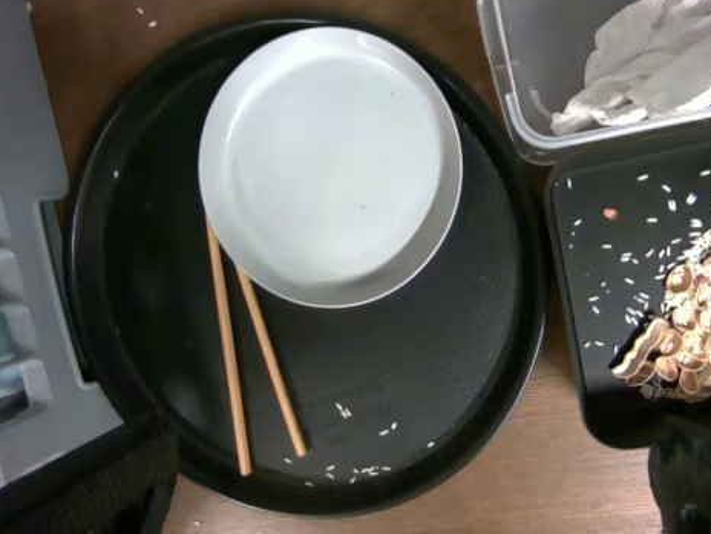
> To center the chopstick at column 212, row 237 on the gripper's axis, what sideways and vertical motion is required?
Left by 6.0 inches; down by 2.8 inches.
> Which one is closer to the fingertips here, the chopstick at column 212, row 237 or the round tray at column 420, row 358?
The round tray.
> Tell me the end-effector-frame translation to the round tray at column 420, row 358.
Right by 0.2 inches; down by 5.7 inches; forward by 8.9 inches.
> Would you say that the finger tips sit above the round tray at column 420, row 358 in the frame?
No.
